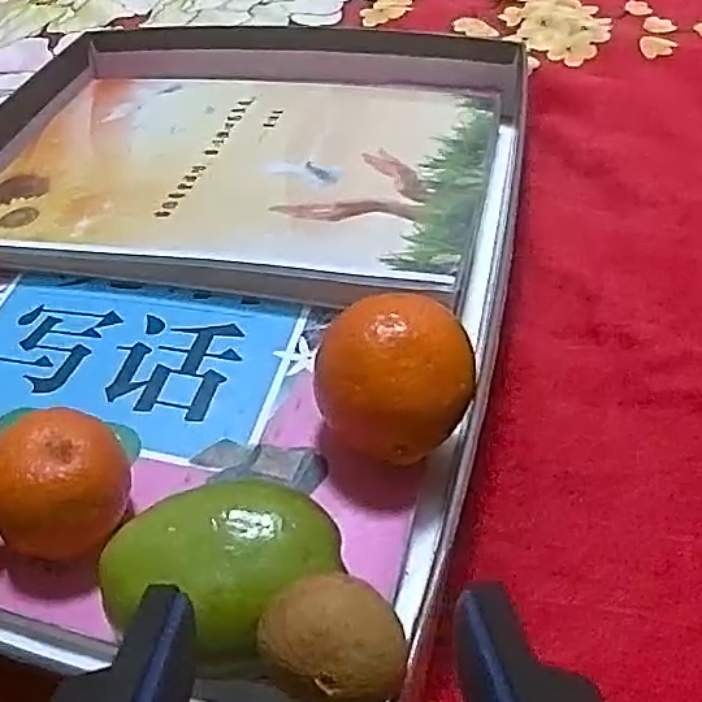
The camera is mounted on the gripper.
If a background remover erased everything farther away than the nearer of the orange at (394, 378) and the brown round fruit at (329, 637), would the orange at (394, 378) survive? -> no
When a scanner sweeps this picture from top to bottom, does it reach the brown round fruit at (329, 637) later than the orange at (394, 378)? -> yes
